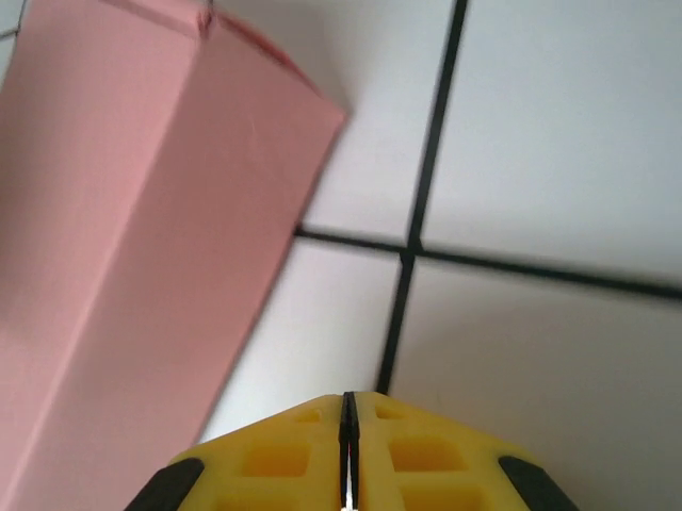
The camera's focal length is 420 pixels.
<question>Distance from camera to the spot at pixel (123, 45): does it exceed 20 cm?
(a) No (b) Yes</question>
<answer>(a)</answer>
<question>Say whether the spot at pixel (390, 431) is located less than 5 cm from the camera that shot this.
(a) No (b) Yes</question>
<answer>(a)</answer>
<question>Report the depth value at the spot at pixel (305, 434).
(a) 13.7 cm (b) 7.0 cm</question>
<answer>(b)</answer>
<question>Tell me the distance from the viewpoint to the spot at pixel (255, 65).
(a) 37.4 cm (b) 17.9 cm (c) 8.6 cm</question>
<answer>(c)</answer>
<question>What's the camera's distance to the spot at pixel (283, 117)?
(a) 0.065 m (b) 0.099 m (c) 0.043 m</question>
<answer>(b)</answer>
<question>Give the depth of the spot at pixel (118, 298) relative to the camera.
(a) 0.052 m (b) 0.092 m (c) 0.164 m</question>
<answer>(b)</answer>
